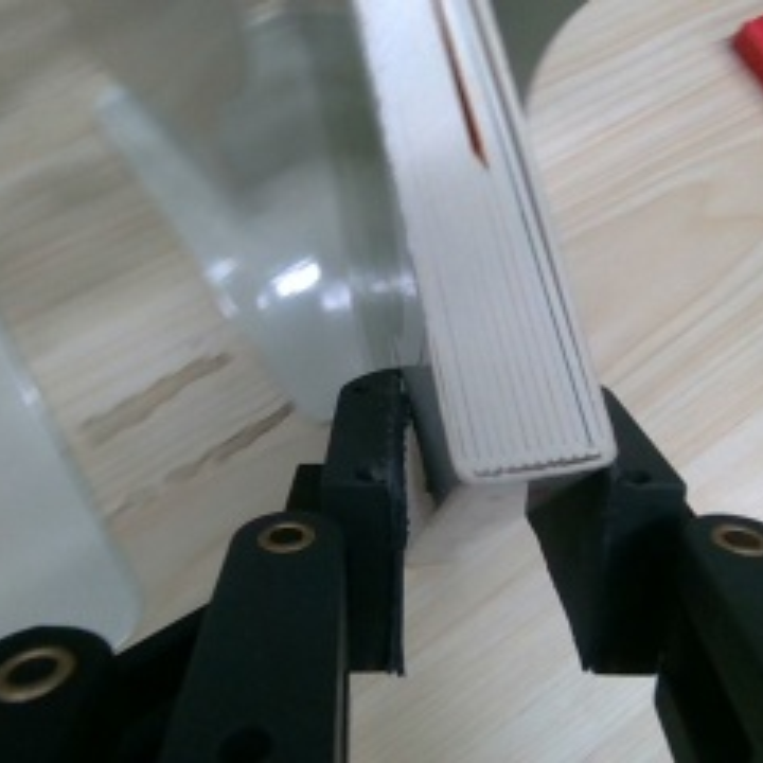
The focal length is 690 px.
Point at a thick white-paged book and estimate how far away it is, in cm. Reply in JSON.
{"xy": [516, 379], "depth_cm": 8.2}
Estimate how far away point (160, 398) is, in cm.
19.7
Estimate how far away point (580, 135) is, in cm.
23.6
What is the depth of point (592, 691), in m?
0.181
